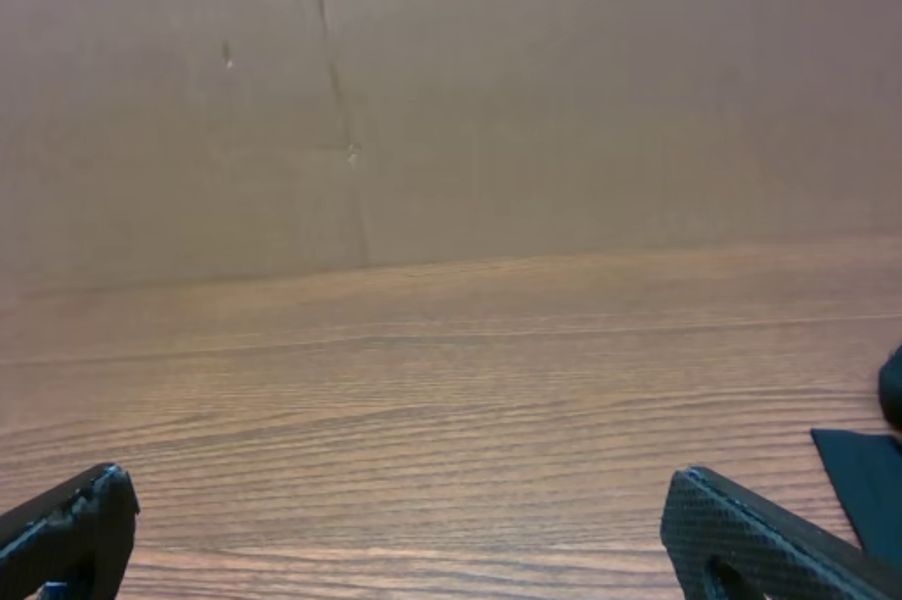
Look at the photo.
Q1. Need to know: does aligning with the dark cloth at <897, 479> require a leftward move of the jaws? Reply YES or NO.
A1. NO

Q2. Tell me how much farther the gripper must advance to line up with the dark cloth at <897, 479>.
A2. 0.160 m or so.

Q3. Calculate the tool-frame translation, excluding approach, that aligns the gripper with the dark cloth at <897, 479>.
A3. Move the gripper 0.263 m to the right and 0.146 m down.

